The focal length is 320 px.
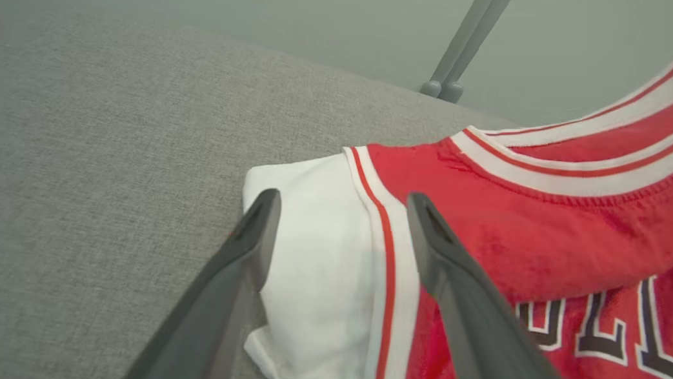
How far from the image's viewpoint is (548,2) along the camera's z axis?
1.695 ft

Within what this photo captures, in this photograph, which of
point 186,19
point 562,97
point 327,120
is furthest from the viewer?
point 562,97

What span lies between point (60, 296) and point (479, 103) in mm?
731

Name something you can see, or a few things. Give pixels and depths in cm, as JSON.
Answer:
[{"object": "jersey", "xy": [567, 220], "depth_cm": 15.1}]

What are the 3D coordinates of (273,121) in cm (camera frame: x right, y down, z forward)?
(-4.4, -4.7, 21.7)

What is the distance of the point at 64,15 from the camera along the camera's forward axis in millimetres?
242

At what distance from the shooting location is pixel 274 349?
123 millimetres

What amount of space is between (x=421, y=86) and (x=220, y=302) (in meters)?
0.637

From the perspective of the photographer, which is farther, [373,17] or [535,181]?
[373,17]

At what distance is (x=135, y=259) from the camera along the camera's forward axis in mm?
136

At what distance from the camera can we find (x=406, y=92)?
0.325m

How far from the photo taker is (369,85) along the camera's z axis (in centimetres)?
30.6

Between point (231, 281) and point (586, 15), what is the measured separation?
2.385ft

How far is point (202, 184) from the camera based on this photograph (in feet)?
0.554

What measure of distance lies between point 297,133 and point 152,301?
0.131 m

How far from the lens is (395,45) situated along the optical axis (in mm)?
564

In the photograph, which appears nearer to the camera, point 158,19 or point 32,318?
point 32,318

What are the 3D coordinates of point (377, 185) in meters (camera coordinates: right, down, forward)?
(0.021, -0.002, 0.168)
